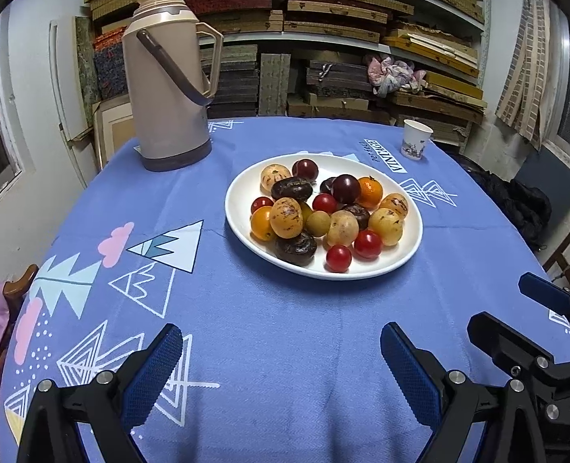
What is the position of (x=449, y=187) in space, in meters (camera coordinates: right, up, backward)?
(0.349, 0.103, -0.440)

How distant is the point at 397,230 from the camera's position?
26.1 cm

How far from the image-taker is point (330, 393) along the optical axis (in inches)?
6.75

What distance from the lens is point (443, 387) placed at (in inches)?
2.27

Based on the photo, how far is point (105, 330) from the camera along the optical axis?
0.20 meters

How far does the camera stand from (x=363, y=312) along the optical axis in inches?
9.16

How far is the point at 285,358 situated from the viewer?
0.20 meters

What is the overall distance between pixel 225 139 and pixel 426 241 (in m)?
0.47

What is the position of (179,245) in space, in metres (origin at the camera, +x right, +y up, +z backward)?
(-0.134, -0.016, -0.294)

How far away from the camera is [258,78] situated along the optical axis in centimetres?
120.6

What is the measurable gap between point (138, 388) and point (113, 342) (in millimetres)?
186

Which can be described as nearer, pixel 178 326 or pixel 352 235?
pixel 178 326

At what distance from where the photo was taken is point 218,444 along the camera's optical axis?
0.13 meters

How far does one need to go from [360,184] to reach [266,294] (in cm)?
20.1

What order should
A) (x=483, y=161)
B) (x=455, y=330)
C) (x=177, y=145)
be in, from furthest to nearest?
(x=483, y=161), (x=177, y=145), (x=455, y=330)

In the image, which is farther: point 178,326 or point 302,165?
point 302,165

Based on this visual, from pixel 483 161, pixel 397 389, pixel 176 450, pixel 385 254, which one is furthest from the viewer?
pixel 483 161

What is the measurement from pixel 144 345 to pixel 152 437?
9.2cm

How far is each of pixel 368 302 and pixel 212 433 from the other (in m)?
0.20

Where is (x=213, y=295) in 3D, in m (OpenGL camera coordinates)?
(-0.074, -0.065, -0.243)

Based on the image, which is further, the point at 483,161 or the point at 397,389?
the point at 483,161

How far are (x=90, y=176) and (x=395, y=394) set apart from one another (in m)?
1.77

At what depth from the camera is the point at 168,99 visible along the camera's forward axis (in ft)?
1.19
